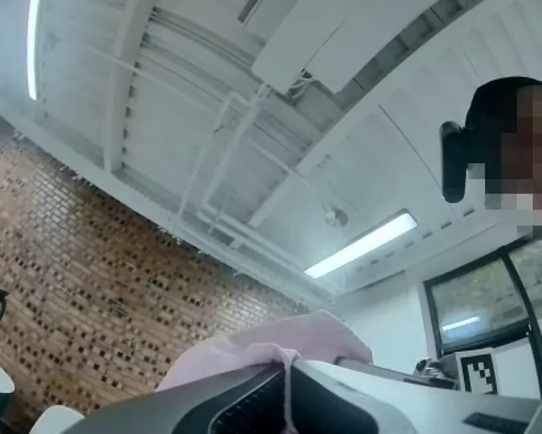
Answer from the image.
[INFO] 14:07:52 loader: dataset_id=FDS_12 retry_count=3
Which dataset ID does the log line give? The log line gives the dataset ID FDS_12.
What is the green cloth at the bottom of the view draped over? The cloth is pink, not green, and it is draped over the gripper.
Depth ordering question: pixel (x=240, y=86) in front of pixel (x=225, y=320) relative to the camera? yes
Quick one: pixel (x=188, y=287) or pixel (x=427, y=137), which is farther out from the camera? pixel (x=188, y=287)
Report the point-to-point distance between the strip light near (x=359, y=246) and pixel (x=225, y=320). [cm] Just the number. 152
Is the strip light near (x=359, y=246) nearer to the point the photo was taken from than pixel (x=412, y=239)? yes
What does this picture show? It is a tilted, upward view of a room with a white beamed ceiling, lit light fixtures and a brick wall, with a pink cloth over the gripper in front and part of a person's pixelated head at the right.
